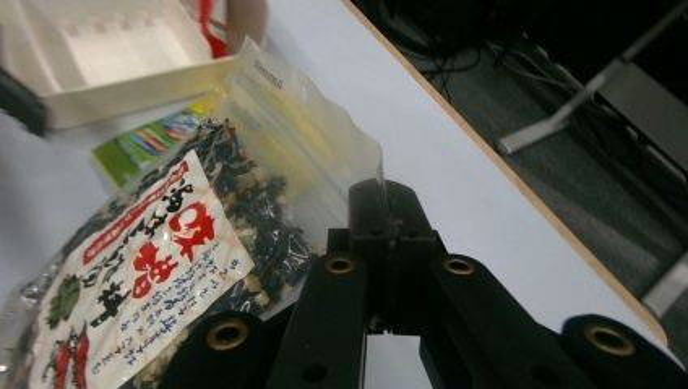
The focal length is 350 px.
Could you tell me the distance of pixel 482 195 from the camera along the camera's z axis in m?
0.41

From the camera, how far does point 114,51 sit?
0.38 metres

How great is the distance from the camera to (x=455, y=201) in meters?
0.40

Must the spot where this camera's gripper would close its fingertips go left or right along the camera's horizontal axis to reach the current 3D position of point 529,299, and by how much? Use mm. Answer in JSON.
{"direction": "right", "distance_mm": 182}

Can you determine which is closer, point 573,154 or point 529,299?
point 529,299

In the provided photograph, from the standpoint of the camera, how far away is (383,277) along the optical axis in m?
0.08

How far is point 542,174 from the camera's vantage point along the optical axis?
1.45 m

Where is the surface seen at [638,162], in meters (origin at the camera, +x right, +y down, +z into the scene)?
(1.427, -0.156, 1.682)

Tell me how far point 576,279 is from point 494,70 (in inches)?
63.97

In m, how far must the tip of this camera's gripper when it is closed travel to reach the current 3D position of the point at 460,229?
0.29

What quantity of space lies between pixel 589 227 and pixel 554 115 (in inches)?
20.55

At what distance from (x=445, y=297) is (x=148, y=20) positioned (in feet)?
1.55

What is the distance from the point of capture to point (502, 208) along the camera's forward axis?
1.350 feet

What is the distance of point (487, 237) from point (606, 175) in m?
1.57

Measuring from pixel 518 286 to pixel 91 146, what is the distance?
17.04 inches

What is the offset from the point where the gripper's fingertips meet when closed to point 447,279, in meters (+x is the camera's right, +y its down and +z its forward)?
(0.012, 0.008, -0.043)

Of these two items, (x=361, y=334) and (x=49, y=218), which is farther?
(x=49, y=218)

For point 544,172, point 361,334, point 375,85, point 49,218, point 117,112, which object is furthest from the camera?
point 544,172

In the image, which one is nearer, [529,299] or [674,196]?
[529,299]

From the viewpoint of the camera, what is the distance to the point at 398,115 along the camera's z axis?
44.7 cm

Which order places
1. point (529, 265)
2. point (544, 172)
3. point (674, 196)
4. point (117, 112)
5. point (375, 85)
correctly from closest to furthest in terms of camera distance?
point (117, 112) < point (529, 265) < point (375, 85) < point (544, 172) < point (674, 196)

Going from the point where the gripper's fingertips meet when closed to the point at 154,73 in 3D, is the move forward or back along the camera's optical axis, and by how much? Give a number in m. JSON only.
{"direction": "forward", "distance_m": 0.201}

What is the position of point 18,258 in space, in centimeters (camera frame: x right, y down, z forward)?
(-23.8, 4.7, 25.7)

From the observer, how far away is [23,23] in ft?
1.08

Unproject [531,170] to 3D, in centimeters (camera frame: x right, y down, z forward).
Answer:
(77.8, -10.0, 144.2)

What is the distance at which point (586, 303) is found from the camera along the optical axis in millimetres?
372

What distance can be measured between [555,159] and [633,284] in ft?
1.84
